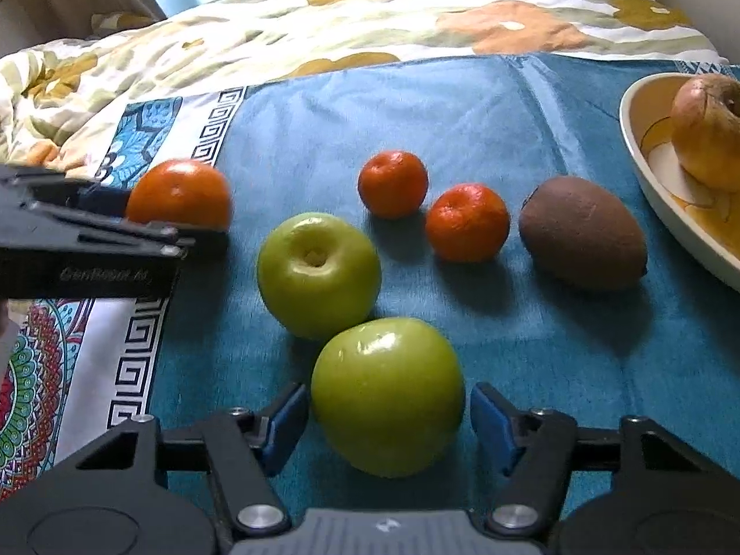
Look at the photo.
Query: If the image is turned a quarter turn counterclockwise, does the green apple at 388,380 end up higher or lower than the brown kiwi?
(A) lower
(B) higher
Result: (A) lower
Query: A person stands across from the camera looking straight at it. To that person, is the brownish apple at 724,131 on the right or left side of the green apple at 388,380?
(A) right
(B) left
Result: (B) left
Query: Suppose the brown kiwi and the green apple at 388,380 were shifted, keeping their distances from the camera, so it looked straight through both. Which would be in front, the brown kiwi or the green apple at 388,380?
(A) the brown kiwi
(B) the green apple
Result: (B) the green apple
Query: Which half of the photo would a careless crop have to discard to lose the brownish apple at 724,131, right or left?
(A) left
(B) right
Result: (B) right
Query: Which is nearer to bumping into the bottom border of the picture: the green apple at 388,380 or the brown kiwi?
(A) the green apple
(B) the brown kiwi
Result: (A) the green apple
